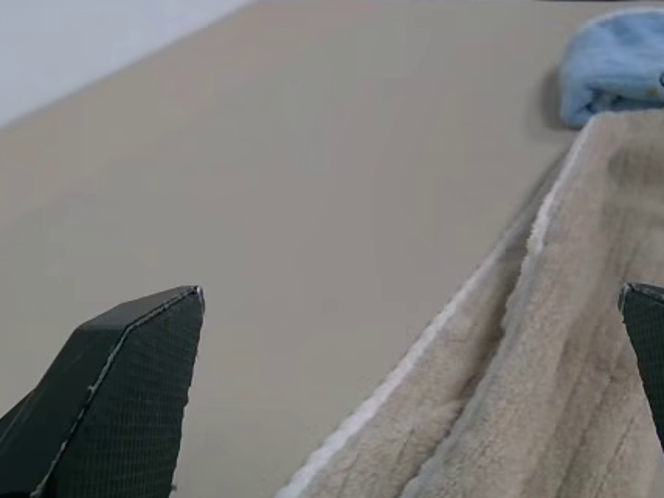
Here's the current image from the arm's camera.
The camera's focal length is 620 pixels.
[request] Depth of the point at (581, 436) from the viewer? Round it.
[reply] 0.19m.
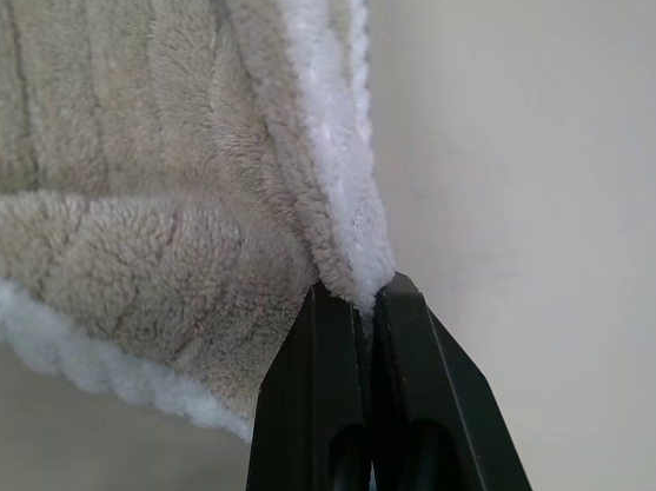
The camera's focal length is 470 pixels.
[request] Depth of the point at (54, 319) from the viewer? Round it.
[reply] 0.07m.
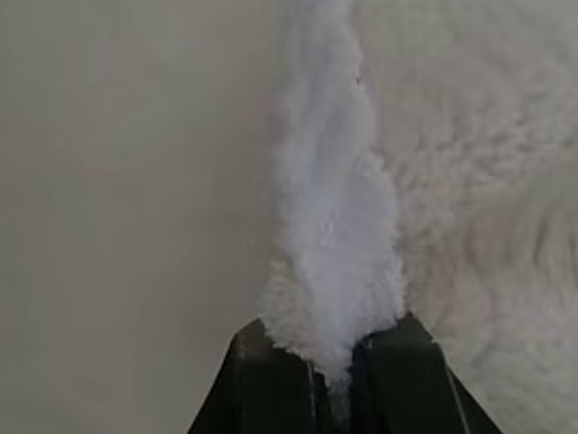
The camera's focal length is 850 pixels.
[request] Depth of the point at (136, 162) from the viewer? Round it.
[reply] 0.17m.
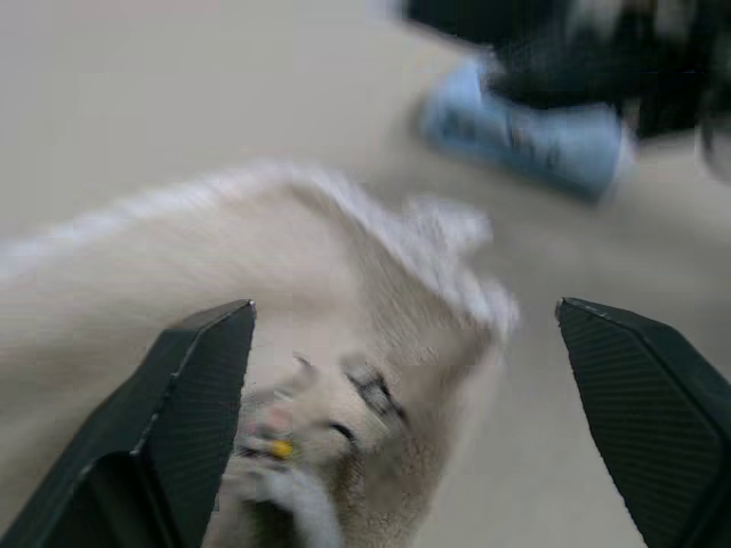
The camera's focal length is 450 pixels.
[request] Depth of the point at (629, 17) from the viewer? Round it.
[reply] 0.15m.
